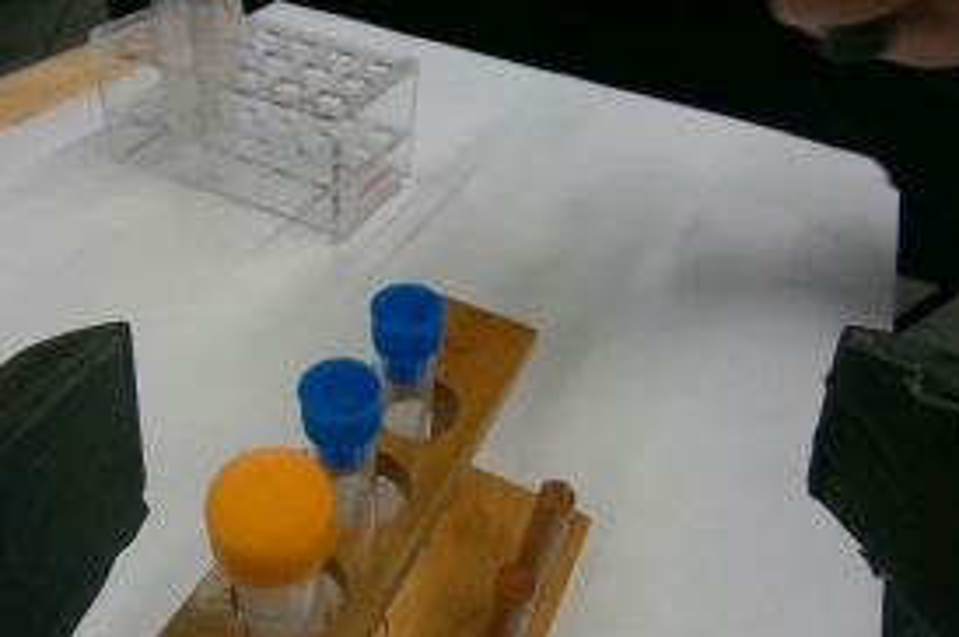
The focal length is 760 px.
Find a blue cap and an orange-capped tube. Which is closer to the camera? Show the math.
Blue cap: pixel (341, 390), depth ≈ 14.8 cm
Orange-capped tube: pixel (267, 498), depth ≈ 12.1 cm
Comparison: 12.1 < 14.8
Closer: orange-capped tube
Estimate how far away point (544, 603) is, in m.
0.235
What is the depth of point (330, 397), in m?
0.147
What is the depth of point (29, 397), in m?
0.077
